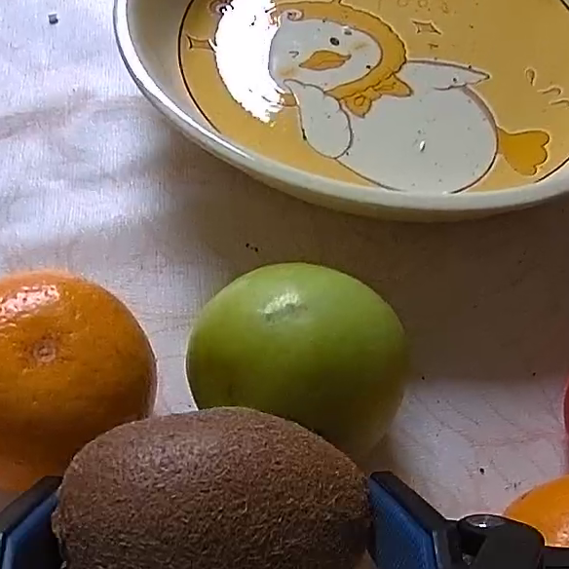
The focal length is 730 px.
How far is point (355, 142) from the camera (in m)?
0.236
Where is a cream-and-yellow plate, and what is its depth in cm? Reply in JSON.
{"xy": [384, 38], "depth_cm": 25.8}
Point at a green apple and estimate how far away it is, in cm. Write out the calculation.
Pixel: (297, 341)
Opposite edges: (198, 317), (404, 381)
Span in pixels = sqrt((404 - 198)^2 + (381 - 317)^2) = 216 px
True span ≈ 5.2 cm
Depth = focal length * true span / span in pixels = 730 * 5.2 / 216 = 17.6 cm
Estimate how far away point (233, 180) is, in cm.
24.1
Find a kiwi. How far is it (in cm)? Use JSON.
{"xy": [206, 531], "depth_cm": 12.0}
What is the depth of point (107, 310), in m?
0.182
